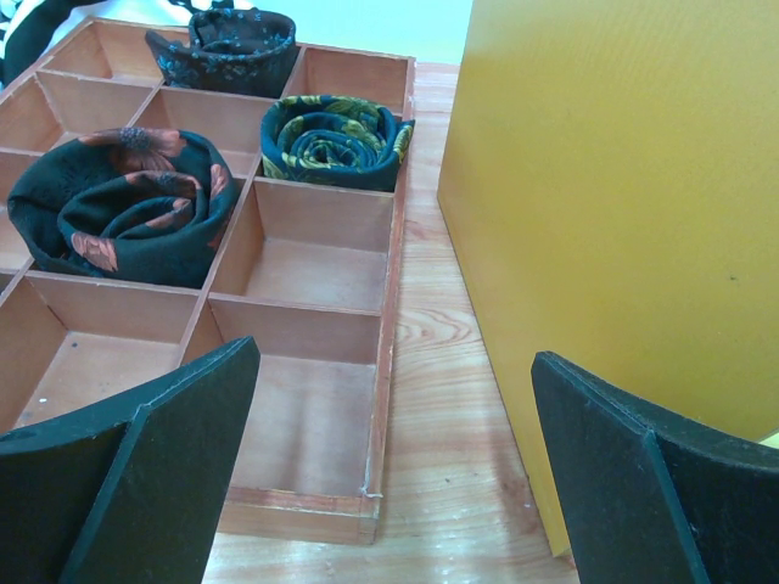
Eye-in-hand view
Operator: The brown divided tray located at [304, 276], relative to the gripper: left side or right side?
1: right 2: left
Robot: 2
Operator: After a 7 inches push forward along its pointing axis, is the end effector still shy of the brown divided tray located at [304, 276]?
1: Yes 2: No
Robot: 2
